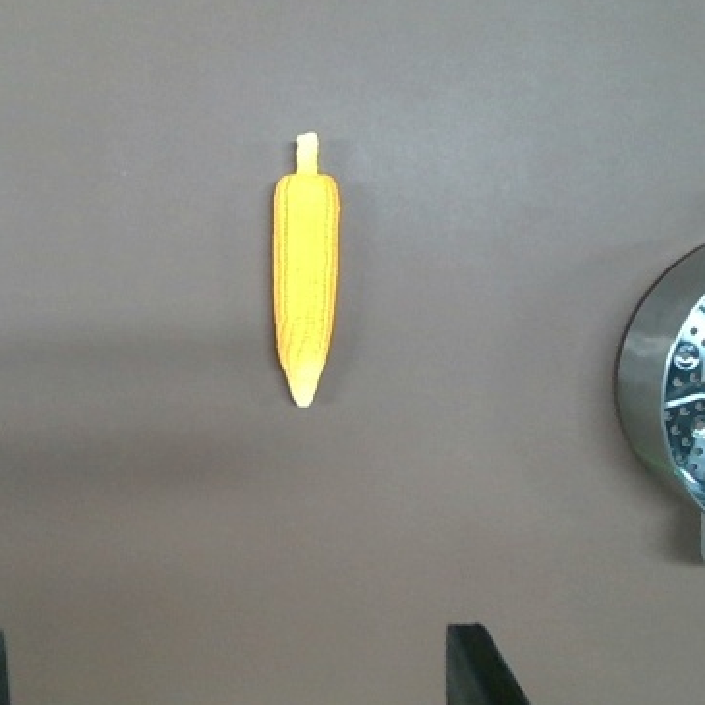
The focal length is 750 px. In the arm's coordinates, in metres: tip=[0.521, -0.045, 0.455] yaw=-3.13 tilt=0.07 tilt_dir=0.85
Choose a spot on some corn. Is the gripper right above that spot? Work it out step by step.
Corn: pixel (308, 284)
Where the gripper would land: (285, 350)
Offset right in the picture ≈ 0.018 m
Offset up in the picture ≈ 0.050 m
Picture right, in the arm's axes = (cos(yaw), sin(yaw)) = (cos(-3.13), sin(-3.13)) = (-1.000, -0.012)
Picture up, in the arm's axes = (-sin(yaw), cos(yaw)) = (0.012, -1.000)
Move = offset right * picture right + offset up * picture up = 0.018 * (-1.000, -0.012) + 0.050 * (0.012, -1.000) = (-0.017, -0.050) m
Target = tip + move = (0.521, -0.045) + (-0.017, -0.050) = (0.504, -0.095) m
Distance to move = sqrt((-0.017)^2 + (-0.050)^2) = 0.053 m
Lined up (within 0.02 m)? 0.053 >= 0.02, so no
